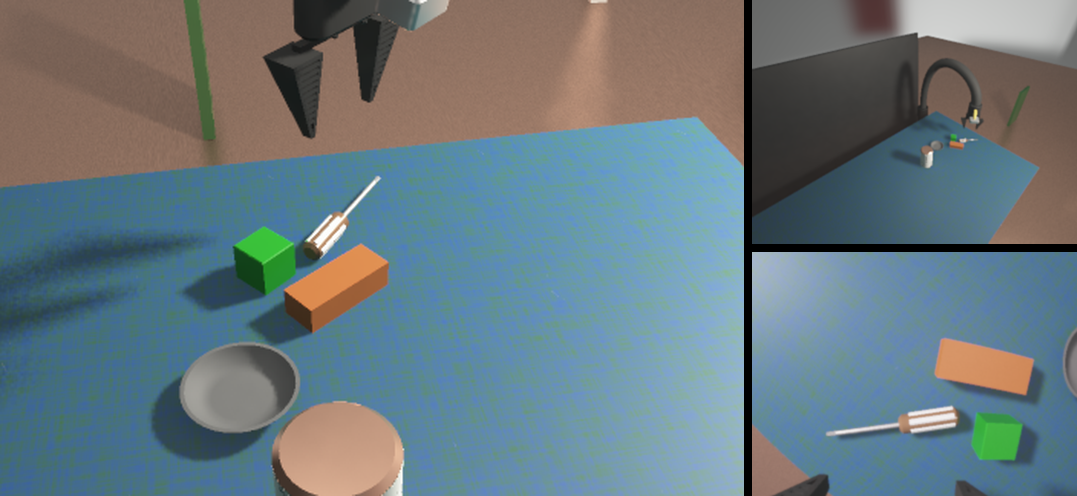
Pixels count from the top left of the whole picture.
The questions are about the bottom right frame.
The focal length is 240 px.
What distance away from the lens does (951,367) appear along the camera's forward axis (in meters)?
0.200

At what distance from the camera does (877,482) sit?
23.8cm

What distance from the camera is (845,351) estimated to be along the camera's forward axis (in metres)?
0.221

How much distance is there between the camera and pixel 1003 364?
20.0 centimetres

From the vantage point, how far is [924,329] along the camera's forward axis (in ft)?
0.722

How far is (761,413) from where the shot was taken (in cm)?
22.7

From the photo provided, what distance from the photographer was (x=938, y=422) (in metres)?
0.211

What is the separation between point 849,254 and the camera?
210 mm
